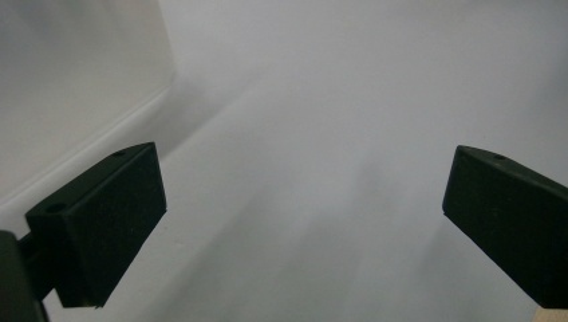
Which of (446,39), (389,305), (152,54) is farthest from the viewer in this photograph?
(446,39)

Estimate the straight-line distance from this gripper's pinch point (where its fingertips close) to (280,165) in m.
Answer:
0.037

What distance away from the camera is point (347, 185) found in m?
0.141

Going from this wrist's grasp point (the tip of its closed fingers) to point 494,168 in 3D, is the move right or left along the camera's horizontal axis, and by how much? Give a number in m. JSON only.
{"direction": "right", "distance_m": 0.039}

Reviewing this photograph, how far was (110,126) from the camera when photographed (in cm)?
15.4

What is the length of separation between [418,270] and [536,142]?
0.102 metres

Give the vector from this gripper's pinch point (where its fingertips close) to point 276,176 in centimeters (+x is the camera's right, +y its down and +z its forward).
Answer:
(-1.4, 0.6, 3.2)

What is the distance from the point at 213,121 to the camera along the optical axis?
0.162 m

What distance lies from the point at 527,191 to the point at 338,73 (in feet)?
0.451

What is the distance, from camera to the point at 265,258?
0.123 metres

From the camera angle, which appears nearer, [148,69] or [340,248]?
[340,248]

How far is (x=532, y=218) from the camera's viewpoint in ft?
0.199

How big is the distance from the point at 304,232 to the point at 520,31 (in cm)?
21.4

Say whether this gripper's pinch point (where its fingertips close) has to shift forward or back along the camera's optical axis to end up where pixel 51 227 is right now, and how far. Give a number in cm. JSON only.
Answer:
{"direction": "back", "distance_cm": 5.6}

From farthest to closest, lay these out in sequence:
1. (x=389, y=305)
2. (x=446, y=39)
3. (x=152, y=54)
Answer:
(x=446, y=39), (x=152, y=54), (x=389, y=305)

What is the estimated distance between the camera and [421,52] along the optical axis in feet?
0.632

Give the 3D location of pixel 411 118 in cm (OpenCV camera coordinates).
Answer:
(7.2, -2.4, 16.3)

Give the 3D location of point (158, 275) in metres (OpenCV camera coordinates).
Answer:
(-0.052, 0.047, 0.119)

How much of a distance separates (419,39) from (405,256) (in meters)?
0.153

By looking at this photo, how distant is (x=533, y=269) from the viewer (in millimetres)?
61

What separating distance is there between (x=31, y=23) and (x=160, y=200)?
8.0 centimetres

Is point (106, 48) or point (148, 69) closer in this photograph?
point (106, 48)

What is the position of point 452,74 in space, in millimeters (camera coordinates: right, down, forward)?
(106, -55, 182)

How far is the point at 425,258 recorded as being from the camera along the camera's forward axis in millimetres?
122

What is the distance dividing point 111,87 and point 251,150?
2.92 inches

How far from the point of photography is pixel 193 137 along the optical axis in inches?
6.15

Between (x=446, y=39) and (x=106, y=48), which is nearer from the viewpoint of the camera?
(x=106, y=48)
